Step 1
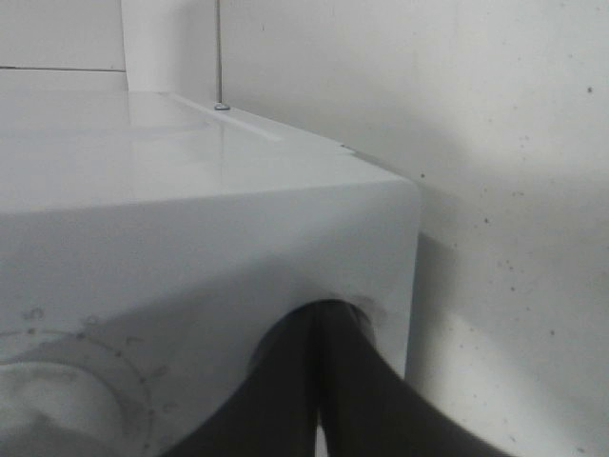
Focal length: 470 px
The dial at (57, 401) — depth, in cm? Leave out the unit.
8.3
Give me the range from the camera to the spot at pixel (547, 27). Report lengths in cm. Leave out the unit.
10.5
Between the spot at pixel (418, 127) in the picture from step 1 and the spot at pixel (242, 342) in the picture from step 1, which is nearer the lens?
spot at pixel (242, 342) in the picture from step 1
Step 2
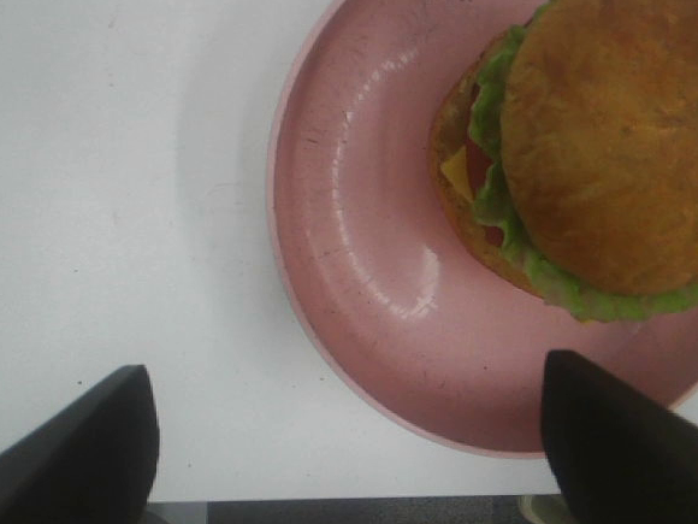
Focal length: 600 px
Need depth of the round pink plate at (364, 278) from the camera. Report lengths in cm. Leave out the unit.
25.4
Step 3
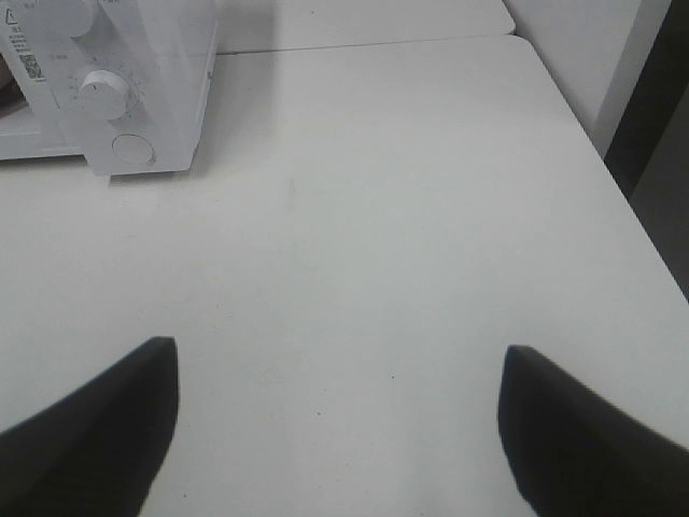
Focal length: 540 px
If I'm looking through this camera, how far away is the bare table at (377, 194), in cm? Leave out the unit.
50.7
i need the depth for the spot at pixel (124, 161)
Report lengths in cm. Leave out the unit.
50.6
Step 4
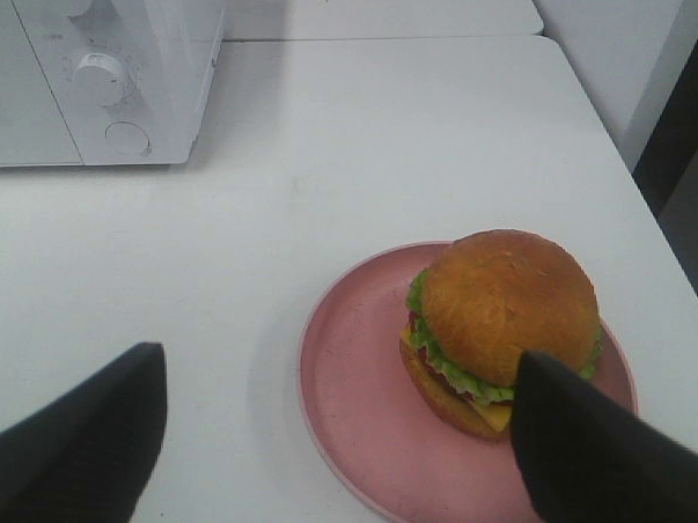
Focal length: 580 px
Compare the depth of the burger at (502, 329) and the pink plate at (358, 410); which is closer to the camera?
burger
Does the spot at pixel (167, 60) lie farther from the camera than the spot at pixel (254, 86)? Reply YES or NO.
NO
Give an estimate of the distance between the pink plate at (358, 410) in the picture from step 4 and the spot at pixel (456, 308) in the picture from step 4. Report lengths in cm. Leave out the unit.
10.1
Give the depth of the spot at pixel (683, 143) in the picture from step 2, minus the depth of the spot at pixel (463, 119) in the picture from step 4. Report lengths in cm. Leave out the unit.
-42.2
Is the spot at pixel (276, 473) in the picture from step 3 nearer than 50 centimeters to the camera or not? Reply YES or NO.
YES
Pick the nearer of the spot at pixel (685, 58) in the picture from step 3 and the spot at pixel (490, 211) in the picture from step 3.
spot at pixel (490, 211) in the picture from step 3
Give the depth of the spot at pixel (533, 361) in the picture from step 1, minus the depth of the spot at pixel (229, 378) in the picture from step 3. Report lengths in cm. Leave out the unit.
-27.5
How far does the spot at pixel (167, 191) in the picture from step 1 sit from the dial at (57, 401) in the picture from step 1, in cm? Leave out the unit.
4.2
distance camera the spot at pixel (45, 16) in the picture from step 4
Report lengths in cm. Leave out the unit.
41.2
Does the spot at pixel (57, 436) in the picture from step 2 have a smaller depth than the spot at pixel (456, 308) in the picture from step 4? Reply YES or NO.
YES
